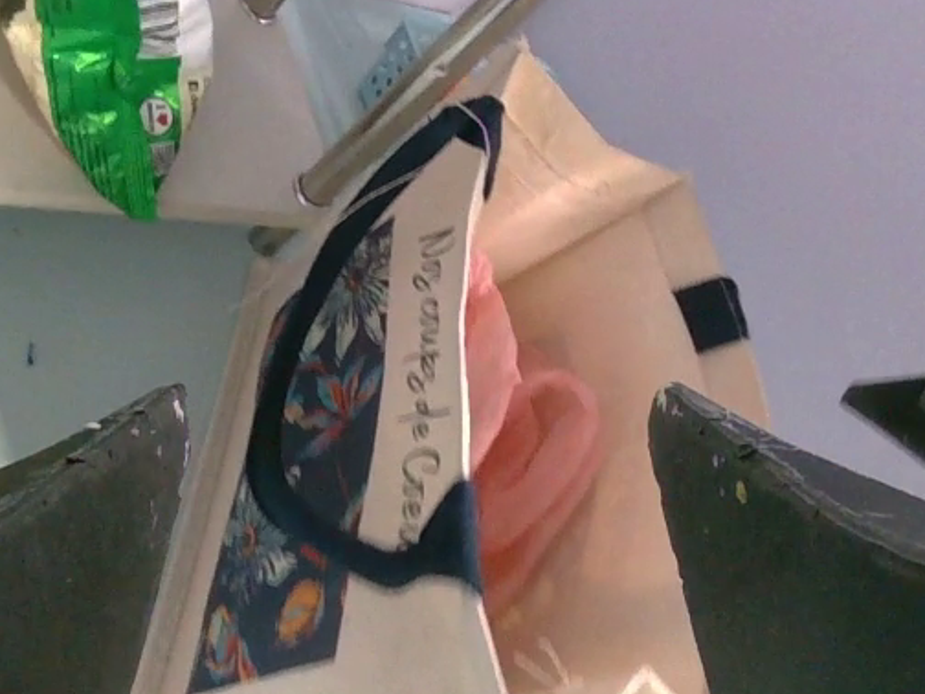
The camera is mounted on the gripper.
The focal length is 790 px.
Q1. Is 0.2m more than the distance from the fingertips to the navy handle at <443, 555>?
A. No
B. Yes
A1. B.

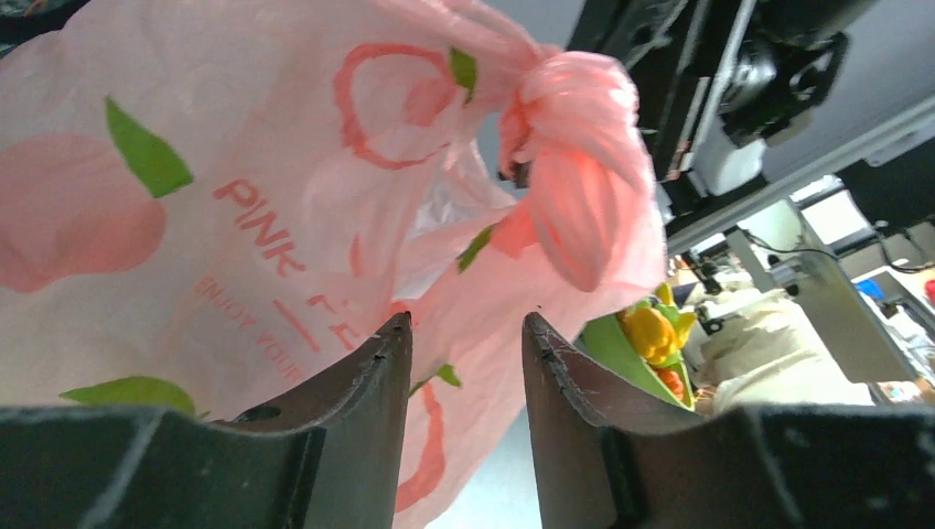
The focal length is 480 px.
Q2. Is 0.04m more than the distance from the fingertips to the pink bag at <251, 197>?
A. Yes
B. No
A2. B.

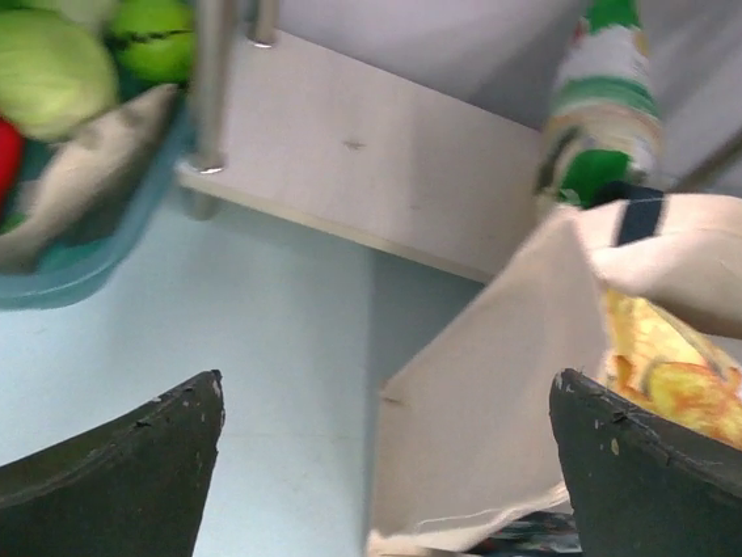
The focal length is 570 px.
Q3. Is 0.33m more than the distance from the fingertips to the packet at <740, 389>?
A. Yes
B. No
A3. A.

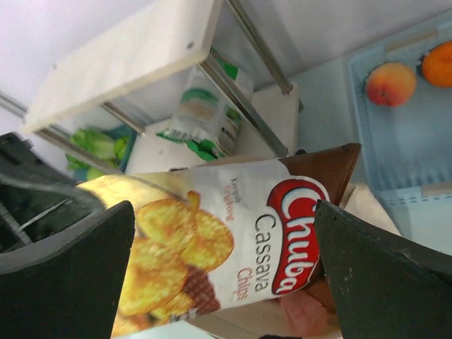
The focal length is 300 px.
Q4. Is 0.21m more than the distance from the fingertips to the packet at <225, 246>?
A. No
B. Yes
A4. B.

